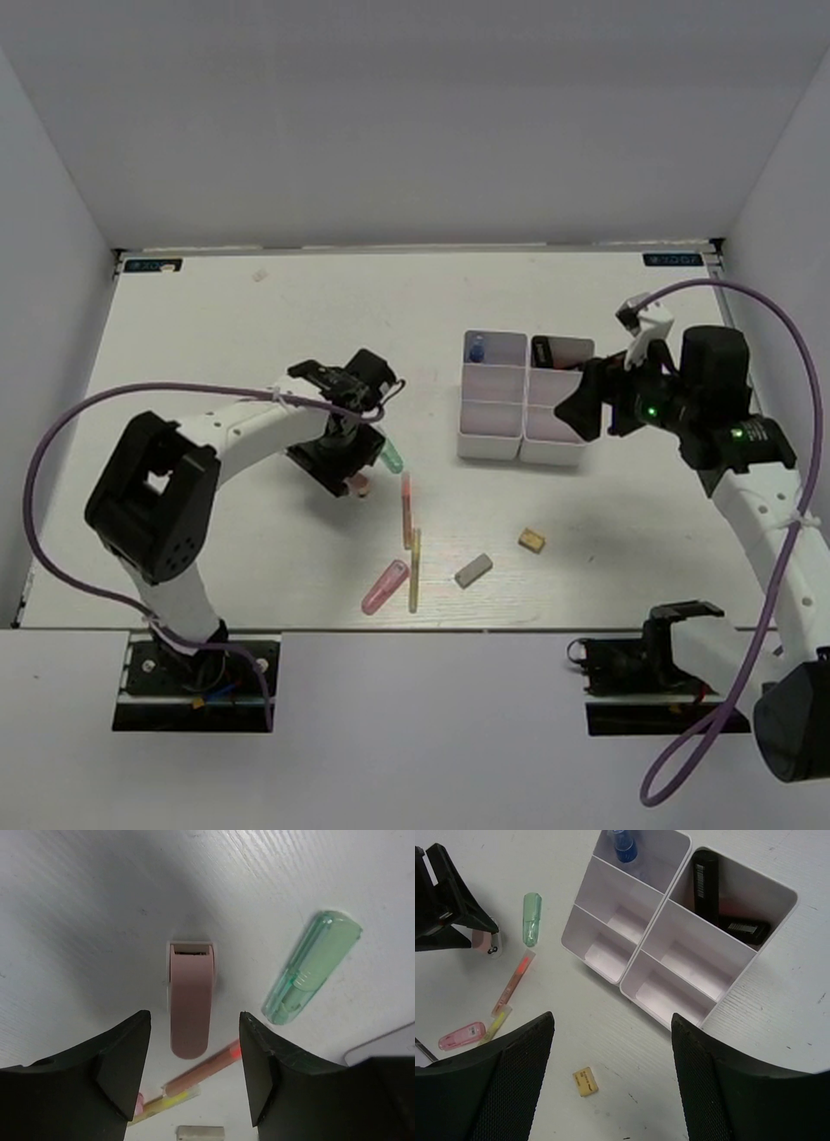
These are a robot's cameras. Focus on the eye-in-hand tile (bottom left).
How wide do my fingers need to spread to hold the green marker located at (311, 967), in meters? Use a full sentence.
Width-wise, the green marker located at (311, 967) comes in at 0.028 meters.

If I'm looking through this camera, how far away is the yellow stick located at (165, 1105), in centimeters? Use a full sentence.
Along the camera's viewing axis, the yellow stick located at (165, 1105) is 24.3 centimeters out.

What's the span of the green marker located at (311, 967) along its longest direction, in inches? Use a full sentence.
The estimate for the length of the green marker located at (311, 967) is 3.3 inches.

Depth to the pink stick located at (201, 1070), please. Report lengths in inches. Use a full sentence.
The estimated depth of the pink stick located at (201, 1070) from the camera is 8.6 inches.

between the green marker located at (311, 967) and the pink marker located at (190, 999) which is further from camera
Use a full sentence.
Looking at the green marker located at (311, 967) and the pink marker located at (190, 999), the one further back is the green marker.

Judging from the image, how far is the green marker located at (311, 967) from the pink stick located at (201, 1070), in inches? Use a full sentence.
The segment joining the green marker located at (311, 967) and the pink stick located at (201, 1070) has a length of 4.9 inches.

